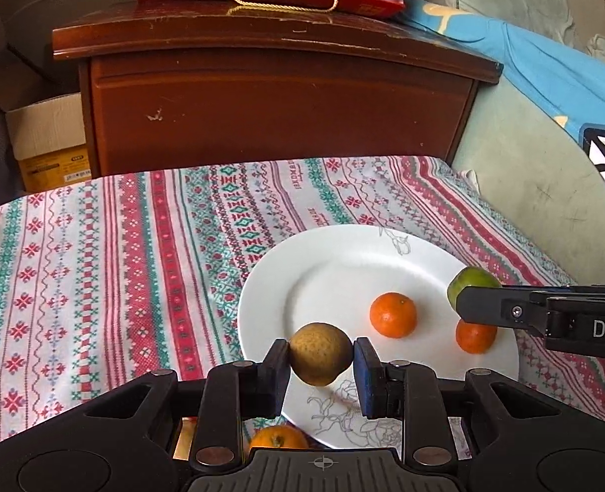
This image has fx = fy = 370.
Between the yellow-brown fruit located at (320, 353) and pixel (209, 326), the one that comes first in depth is the yellow-brown fruit located at (320, 353).
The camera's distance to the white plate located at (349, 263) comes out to 297 millimetres.
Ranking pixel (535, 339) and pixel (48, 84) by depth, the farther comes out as pixel (48, 84).
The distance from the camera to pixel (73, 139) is 403 millimetres.
